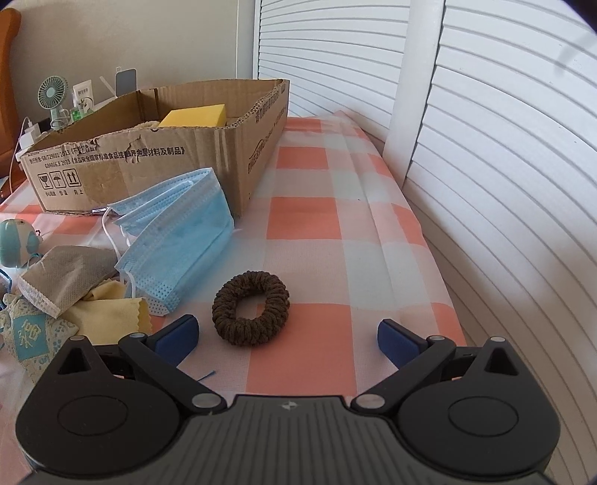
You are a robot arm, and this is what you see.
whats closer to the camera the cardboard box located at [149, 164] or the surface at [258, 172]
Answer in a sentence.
Between the cardboard box located at [149, 164] and the surface at [258, 172], the one more in the foreground is the cardboard box located at [149, 164].
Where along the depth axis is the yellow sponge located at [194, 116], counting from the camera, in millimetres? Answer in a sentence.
The yellow sponge located at [194, 116] is at a depth of 266 millimeters.
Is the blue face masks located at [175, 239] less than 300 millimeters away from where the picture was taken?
yes
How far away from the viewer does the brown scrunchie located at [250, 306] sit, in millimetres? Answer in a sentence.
The camera depth at the brown scrunchie located at [250, 306] is 161 millimeters.
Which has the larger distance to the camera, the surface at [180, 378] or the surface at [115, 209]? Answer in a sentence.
Out of the surface at [180, 378] and the surface at [115, 209], the one further from the camera is the surface at [115, 209].
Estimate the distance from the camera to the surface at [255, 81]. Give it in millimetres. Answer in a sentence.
The surface at [255, 81] lies at roughly 340 millimeters from the camera.
